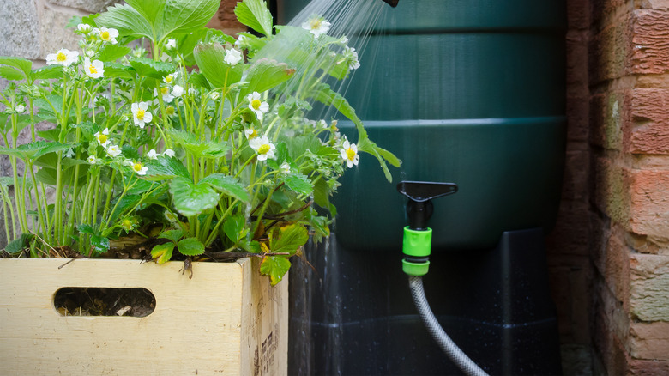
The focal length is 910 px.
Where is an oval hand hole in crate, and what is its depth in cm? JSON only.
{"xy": [104, 301], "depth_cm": 81.2}
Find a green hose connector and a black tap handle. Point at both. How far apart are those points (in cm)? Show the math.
Green hose connector: pixel (416, 251), depth ≈ 108.6 cm
Black tap handle: pixel (423, 200), depth ≈ 109.7 cm
Offset in the image plane ≈ 6.1 cm
Depth offset = 109.7 - 108.6 = 1.1 cm
Total distance = √(offset in the image plane² + depth offset²) = √(6.1² + 1.1²) = 6.2 cm
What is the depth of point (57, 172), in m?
0.813
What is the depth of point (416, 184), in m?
1.107
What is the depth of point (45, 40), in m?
1.077
